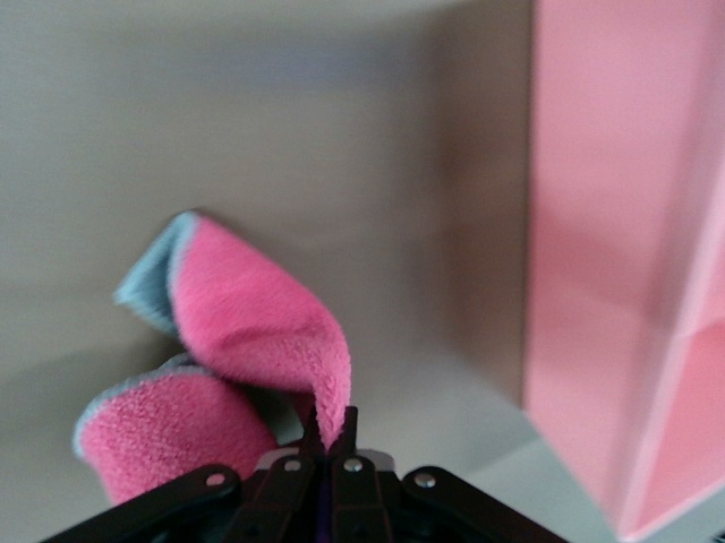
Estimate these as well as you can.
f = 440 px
Distance of the surface at (562, 350) relative to the crimson-pink cloth located at (250, 328) in cm?
=> About 19.0 centimeters
At what distance from the camera does the bin located at (612, 226) appear in cm?
=> About 19.1 centimeters
Quick one: depth of the surface at (591, 337) in cm?
=> About 22.8 centimeters
Is the crimson-pink cloth located at (250, 328) further away from the camera than the surface at (276, 160)? (Y/N)
=> N
What is the depth value of the surface at (426, 52) in cm?
=> About 18.8 centimeters
Depth reading at the surface at (128, 143) in cm?
=> About 16.0 centimeters
Say which is more distant from the camera: the surface at (56, 427) or the surface at (562, 350).
=> The surface at (562, 350)
What distance separates the surface at (494, 399) from the camera in cm?
=> About 32.3 centimeters
